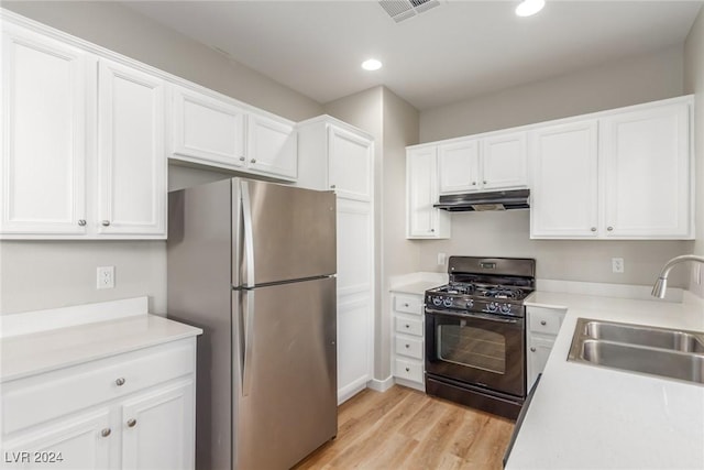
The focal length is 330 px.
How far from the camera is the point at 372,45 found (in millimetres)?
2475

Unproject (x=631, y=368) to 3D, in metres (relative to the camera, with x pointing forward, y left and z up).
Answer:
(1.45, -1.21, -0.58)

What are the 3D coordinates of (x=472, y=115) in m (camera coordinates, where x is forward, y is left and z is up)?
(3.37, -1.21, 1.21)

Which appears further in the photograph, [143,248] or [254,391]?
[143,248]

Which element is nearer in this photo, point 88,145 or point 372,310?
point 88,145

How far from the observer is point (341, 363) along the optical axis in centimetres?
265

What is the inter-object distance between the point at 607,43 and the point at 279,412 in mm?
3311

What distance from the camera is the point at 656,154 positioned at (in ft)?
7.41

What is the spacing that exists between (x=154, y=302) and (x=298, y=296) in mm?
940

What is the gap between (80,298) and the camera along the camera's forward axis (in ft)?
5.95

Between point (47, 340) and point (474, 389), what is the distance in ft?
8.84

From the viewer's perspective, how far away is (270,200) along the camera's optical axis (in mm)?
1796

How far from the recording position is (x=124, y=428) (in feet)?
4.74

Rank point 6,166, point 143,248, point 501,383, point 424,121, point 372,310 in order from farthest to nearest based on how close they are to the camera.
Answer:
point 424,121
point 372,310
point 501,383
point 143,248
point 6,166

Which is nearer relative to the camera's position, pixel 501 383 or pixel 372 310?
pixel 501 383

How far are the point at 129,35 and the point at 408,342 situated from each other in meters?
3.05

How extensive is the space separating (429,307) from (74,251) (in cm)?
244

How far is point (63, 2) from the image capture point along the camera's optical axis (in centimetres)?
180

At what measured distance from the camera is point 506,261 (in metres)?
3.04

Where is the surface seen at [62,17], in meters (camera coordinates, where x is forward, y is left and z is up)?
(1.79, 1.55, 1.17)

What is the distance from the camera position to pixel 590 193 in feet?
8.12

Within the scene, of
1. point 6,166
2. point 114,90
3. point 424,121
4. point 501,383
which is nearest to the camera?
point 6,166

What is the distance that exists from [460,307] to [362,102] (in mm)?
2078
